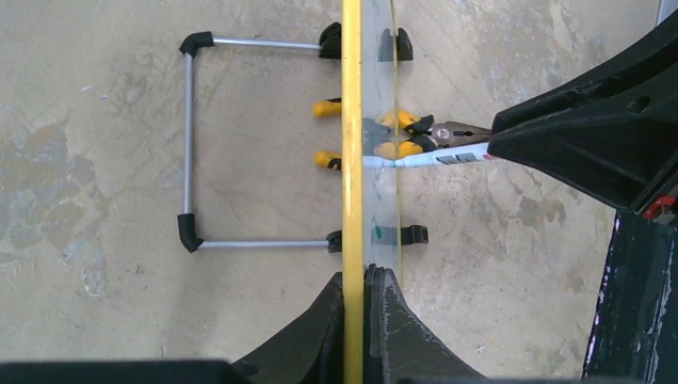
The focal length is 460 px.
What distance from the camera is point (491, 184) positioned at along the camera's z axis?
1.227 feet

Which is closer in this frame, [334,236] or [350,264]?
[350,264]

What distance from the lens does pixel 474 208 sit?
36.7cm

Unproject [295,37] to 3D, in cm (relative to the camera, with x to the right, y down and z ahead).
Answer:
(-3.2, -12.0, 36.5)

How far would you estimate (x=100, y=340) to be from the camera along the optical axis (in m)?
0.30

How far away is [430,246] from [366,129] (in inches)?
9.10

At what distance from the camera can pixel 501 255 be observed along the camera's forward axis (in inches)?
14.31

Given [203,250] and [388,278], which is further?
[203,250]

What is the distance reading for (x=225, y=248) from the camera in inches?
12.85

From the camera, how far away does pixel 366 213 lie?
0.13 meters

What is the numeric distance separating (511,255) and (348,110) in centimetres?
28.2

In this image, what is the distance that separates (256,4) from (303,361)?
34.0 centimetres

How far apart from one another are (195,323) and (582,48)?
413 millimetres

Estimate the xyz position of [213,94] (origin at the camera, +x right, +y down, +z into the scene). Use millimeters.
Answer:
(-89, -71, 345)

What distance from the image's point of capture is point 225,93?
13.65 inches

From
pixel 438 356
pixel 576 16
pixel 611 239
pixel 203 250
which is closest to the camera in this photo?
pixel 438 356

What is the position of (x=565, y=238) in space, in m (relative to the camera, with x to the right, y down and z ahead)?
(0.197, 0.040, 0.378)

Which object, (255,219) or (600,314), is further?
(600,314)

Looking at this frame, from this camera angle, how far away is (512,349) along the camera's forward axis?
0.35 metres

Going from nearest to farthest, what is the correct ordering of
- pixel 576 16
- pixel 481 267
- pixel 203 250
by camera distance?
pixel 203 250 < pixel 481 267 < pixel 576 16

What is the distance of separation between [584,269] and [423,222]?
0.15m

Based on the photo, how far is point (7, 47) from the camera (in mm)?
327
